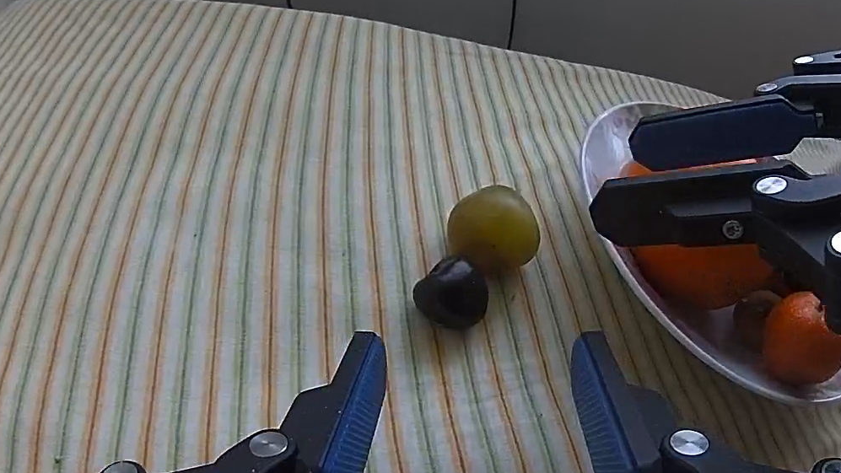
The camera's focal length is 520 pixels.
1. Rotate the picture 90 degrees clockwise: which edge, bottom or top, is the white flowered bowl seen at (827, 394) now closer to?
bottom
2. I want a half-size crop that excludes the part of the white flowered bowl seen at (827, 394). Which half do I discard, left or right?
right
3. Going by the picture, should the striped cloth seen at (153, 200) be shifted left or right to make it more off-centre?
left
